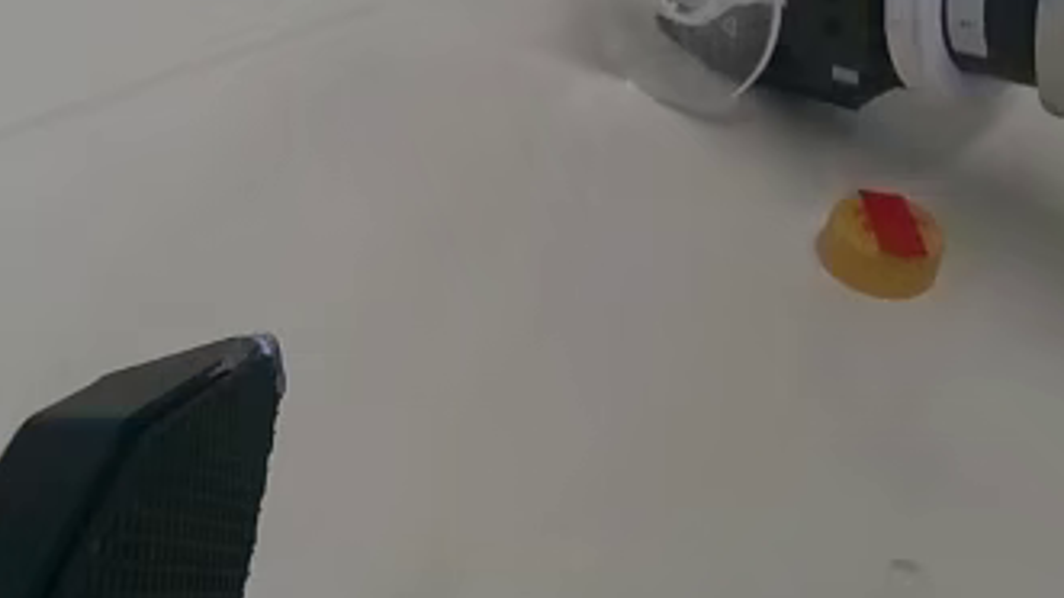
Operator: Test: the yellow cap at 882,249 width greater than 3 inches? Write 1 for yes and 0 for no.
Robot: 0
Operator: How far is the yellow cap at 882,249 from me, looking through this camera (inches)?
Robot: Approx. 12.8 inches
